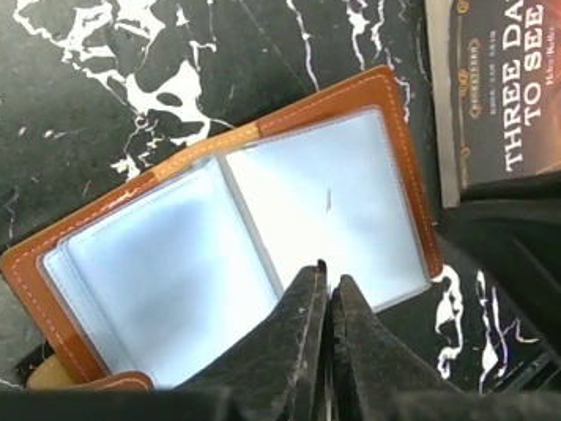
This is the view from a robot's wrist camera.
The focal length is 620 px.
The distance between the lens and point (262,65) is 24.3 cm.
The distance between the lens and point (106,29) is 20.7 cm.
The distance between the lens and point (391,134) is 23.3 cm.
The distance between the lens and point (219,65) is 23.3 cm.
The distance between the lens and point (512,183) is 23.9 cm.
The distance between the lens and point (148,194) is 21.7 cm.
